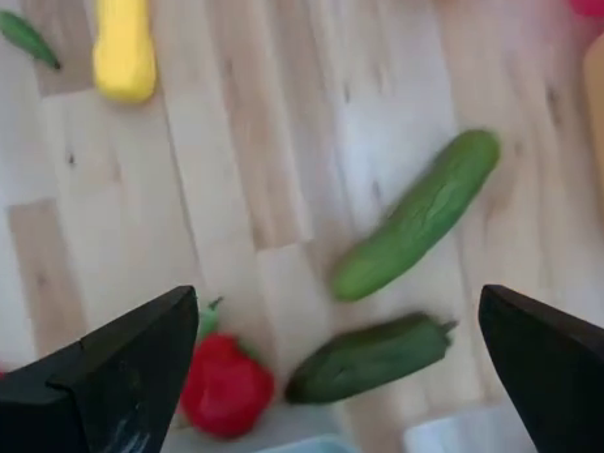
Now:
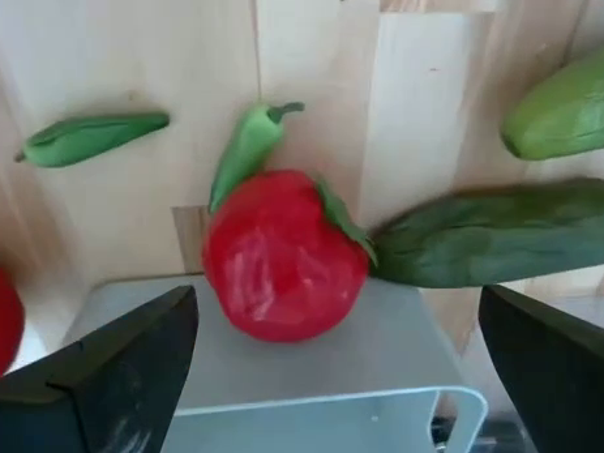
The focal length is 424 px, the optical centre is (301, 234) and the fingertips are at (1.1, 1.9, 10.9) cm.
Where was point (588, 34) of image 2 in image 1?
[361, 232]
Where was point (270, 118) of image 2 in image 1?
[210, 308]
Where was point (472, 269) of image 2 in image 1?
[351, 380]
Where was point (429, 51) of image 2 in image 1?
[287, 263]
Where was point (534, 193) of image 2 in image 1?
[381, 327]
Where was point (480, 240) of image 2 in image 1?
[349, 359]
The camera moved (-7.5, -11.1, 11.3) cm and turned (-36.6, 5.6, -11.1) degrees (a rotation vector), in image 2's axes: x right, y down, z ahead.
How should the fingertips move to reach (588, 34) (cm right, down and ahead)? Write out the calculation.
Match in image 1: (361, 232)
Lens distortion: small
With the camera's turn undone = (361, 232) rotated by (36.6, -5.6, 11.1) degrees = (357, -68)
Parallax in x = 357 - 588 = -231 px
Pixels from centre = 357 - 301 = 56 px
Depth = (focal length * move right - pixels from centre * move ahead) / parallax = (424 * (-7.5) - 56 * 11.3) / (-231) = (-3180 - 632.8) / (-231) = -3812.8 / (-231) = 16.5 cm
Right of the camera: about 11.4 cm
Down from the camera: about -7.9 cm
From the fingertips = (right, down, depth) - fingertips = (11.4, -7.9, 16.5) - (1.1, 1.9, 10.9) = (10.3, -9.8, 5.6) cm
Is that point where the fingertips would close? no
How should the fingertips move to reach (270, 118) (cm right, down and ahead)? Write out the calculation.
Match in image 1: (210, 308)
Lens distortion: small
With the camera's turn undone = (210, 308) rotated by (36.6, -5.6, 11.1) degrees = (166, -8)
Parallax in y = -8 - 118 = -126 px
Pixels from centre = -8 - 234 = -242 px
Depth = (focal length * move down - pixels from centre * move ahead) / parallax = (424 * (-11.1) - (-242) * 11.3) / (-126) = (-4706.4 - (-2734.6)) / (-126) = -1971.8 / (-126) = 15.6 cm
Right of the camera = (x - centre x) * depth / focal length = (270 - 301) * 15.6 / 424 = -1.1 cm
Down from the camera = (y - centre y) * depth / focal length = (118 - 234) * 15.6 / 424 = -4.3 cm
From the fingertips = (right, down, depth) - fingertips = (-1.1, -4.3, 15.6) - (1.1, 1.9, 10.9) = (-2.2, -6.2, 4.7) cm
Is that point where the fingertips would close? no
